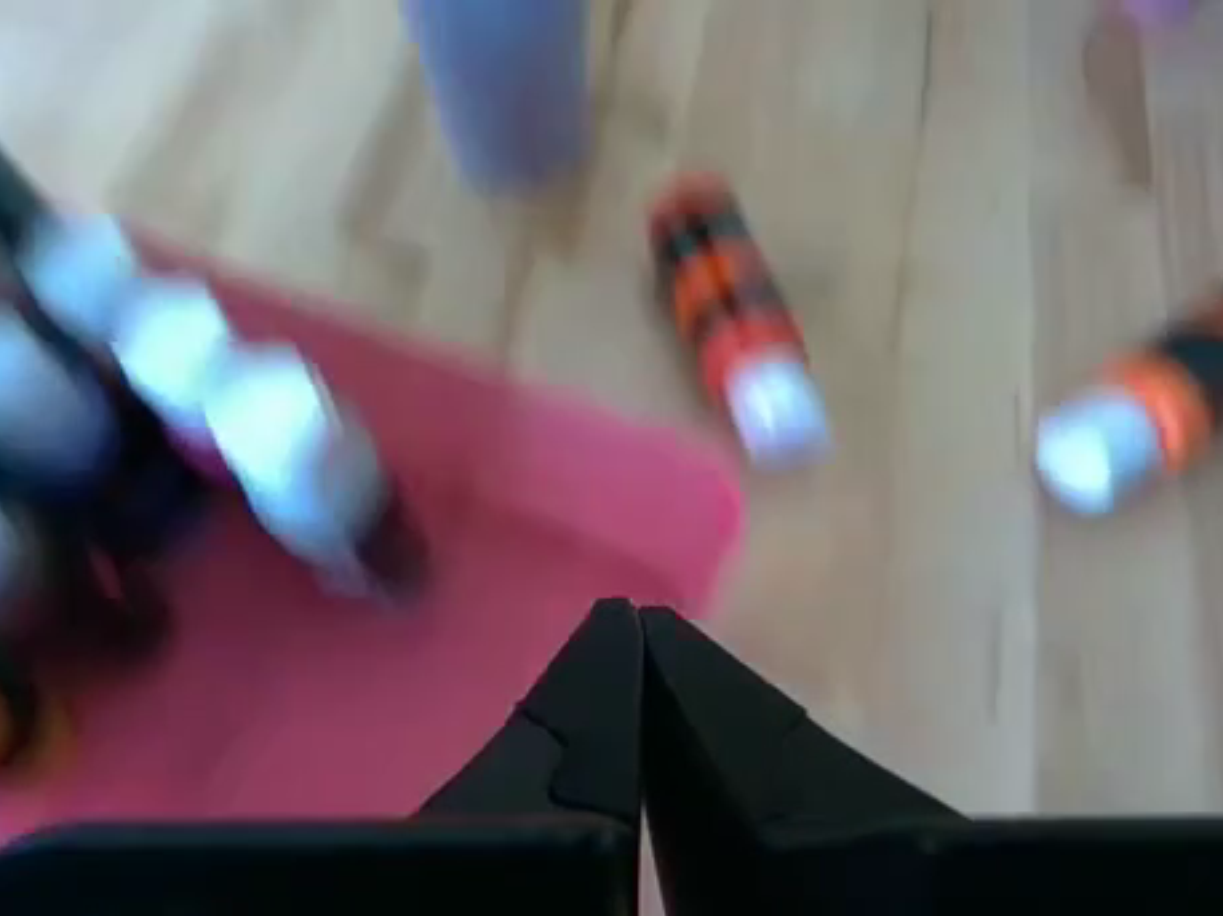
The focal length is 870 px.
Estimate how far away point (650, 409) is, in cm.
29.9
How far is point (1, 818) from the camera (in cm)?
26.0
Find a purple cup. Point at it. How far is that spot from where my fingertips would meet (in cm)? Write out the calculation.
Where the fingertips would meet: at (635, 640), depth ≈ 11.0 cm
Purple cup: at (503, 44), depth ≈ 29.9 cm
Ahead = object depth - fingertip depth = 29.9 - 11.0 = 18.9 cm
Right of the fingertips ≈ -2.8 cm
Down from the fingertips ≈ -17.3 cm
Distance = √(ahead² + right² + down²) = √(18.9² + (-2.8)² + (-17.3)²) = 25.8 cm
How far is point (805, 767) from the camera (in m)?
0.065
